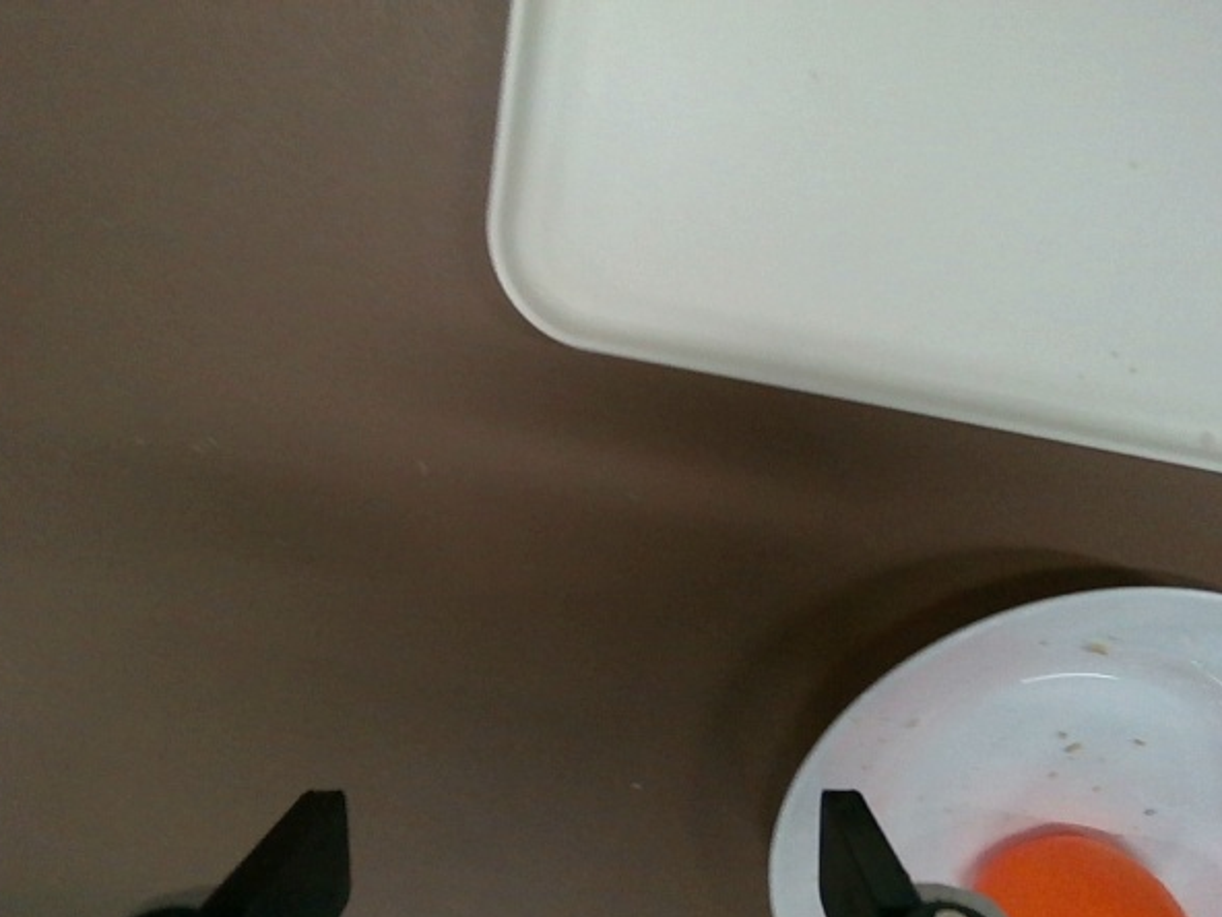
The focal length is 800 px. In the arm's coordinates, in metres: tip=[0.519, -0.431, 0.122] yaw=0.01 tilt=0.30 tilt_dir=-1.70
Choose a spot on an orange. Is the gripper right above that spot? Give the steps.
Orange: at (1064, 882)
Going straight down, the gripper lands at: (622, 543)
Offset right in the image ≈ 0.165 m
Offset up in the image ≈ -0.126 m
Image right, in the arm's axes = (cos(yaw), sin(yaw)) = (cos(0.01), sin(0.01)) = (1.000, 0.010)
Image up, in the arm's axes = (-sin(yaw), cos(yaw)) = (-0.010, 1.000)
Move = offset right × image right + offset up × image up = 0.165 × (1.000, 0.010) + (-0.126) × (-0.010, 1.000) = (0.166, -0.124) m
New position = tip + move = (0.519, -0.431) + (0.166, -0.124) = (0.685, -0.555) m
Distance to move = √(0.166² + (-0.124)²) = 0.207 m
Lined up (within 0.02 m)? 0.207 ≥ 0.02, so no
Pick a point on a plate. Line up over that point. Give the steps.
Plate: at (1117, 711)
Going straight down, the gripper lands at: (622, 543)
Offset right in the image ≈ 0.181 m
Offset up in the image ≈ -0.063 m
Image right, in the arm's axes = (cos(yaw), sin(yaw)) = (cos(0.01), sin(0.01)) = (1.000, 0.010)
Image up, in the arm's axes = (-sin(yaw), cos(yaw)) = (-0.010, 1.000)
Move = offset right × image right + offset up × image up = 0.181 × (1.000, 0.010) + (-0.063) × (-0.010, 1.000) = (0.182, -0.061) m
New position = tip + move = (0.519, -0.431) + (0.182, -0.061) = (0.701, -0.492) m
Distance to move = √(0.182² + (-0.061)²) = 0.192 m
Lined up already (within 0.02 m)? 0.192 ≥ 0.02, so no
